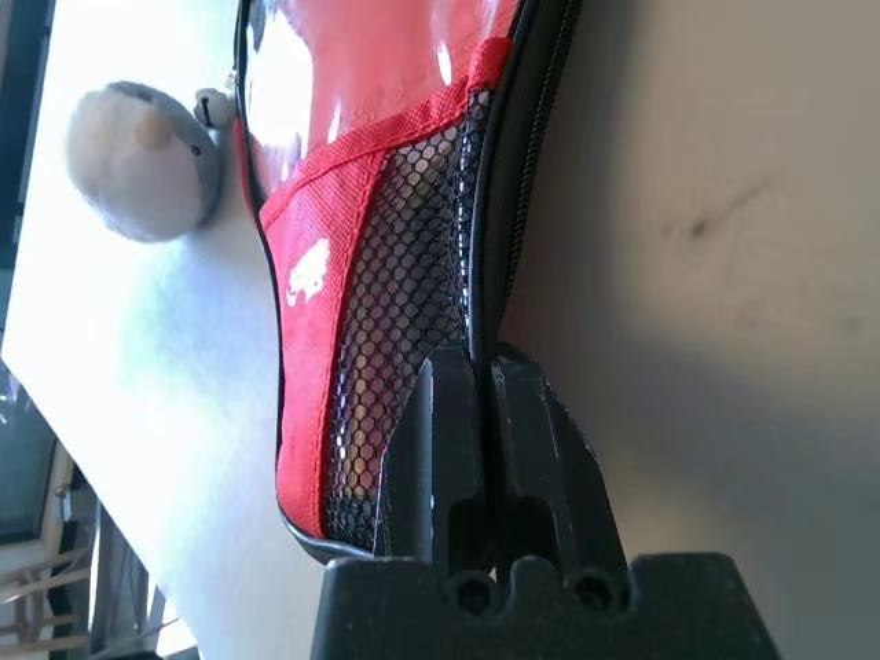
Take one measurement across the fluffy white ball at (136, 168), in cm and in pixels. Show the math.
Physical span ≈ 6.7 cm
Edges: (100, 216), (184, 107)
Span in pixels = √((184 − 100)² + (216 − 107)²) = 138 px
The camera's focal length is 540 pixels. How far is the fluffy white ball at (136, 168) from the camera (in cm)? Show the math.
Distance = focal length × physical span ÷ span in pixels = 540 × 6.7 ÷ 138 = 26.2 cm
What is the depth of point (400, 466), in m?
0.09
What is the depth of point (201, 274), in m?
0.29
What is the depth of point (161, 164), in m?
0.25
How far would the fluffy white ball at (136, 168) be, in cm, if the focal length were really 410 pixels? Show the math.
Distance = focal length × physical span ÷ span in pixels = 410 × 6.7 ÷ 138 = 19.9 cm
